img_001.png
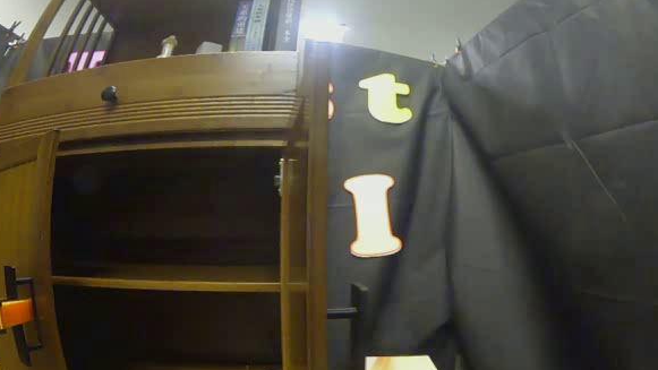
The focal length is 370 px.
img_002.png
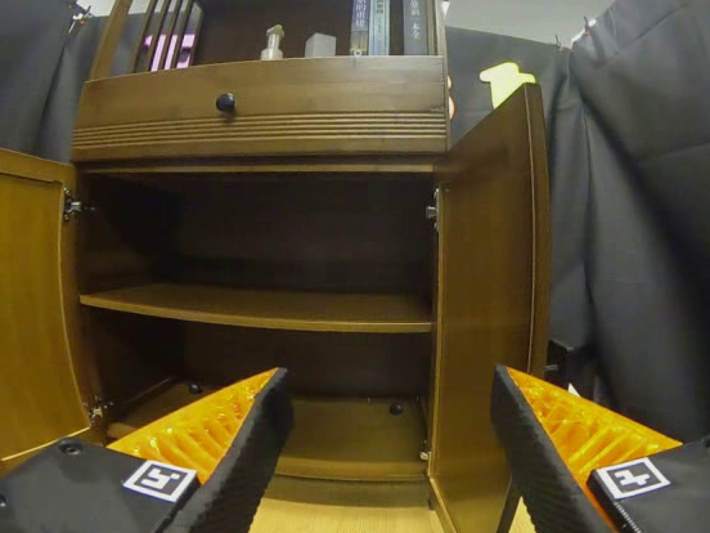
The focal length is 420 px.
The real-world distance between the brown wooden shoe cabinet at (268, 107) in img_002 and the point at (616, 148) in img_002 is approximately 1025 millimetres.
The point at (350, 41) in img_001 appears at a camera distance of 1541 millimetres.
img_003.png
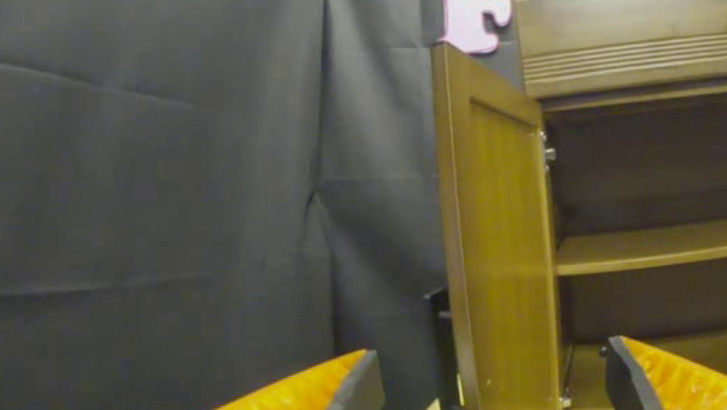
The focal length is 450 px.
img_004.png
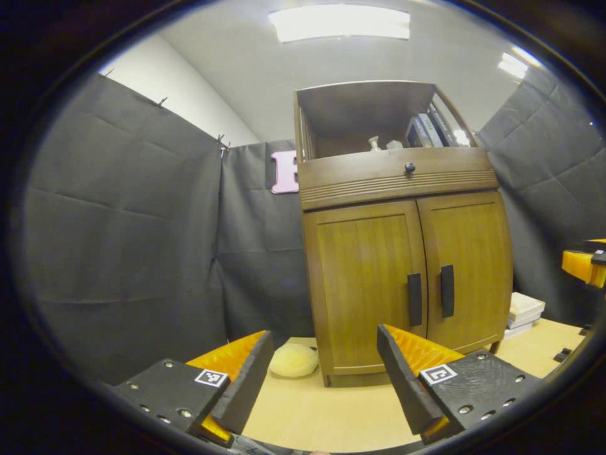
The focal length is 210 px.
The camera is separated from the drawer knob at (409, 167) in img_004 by 302 millimetres.
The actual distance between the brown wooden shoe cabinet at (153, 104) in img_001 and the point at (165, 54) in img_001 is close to 384 millimetres.
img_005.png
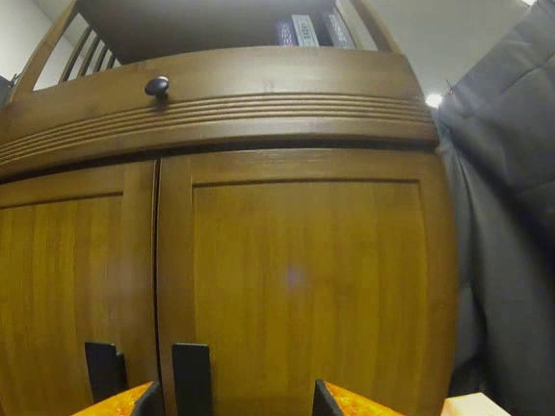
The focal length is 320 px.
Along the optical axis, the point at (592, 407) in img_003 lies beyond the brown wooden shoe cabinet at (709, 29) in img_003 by 149 millimetres.
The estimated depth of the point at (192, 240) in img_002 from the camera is 786 millimetres.
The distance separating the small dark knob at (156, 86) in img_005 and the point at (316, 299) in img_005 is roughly 271 millimetres.
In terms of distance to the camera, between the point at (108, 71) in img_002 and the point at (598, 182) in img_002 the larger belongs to the point at (598, 182) in img_002.
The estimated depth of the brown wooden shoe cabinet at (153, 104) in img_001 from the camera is 473 millimetres.
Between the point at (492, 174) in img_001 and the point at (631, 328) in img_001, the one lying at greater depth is the point at (492, 174) in img_001.
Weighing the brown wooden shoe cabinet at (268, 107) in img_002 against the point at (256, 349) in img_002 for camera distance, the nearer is the brown wooden shoe cabinet at (268, 107) in img_002.
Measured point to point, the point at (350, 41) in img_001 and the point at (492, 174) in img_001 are 947 millimetres apart.
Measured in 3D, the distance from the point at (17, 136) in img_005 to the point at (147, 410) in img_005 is 378 millimetres.
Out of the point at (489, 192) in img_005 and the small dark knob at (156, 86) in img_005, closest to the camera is the small dark knob at (156, 86) in img_005.
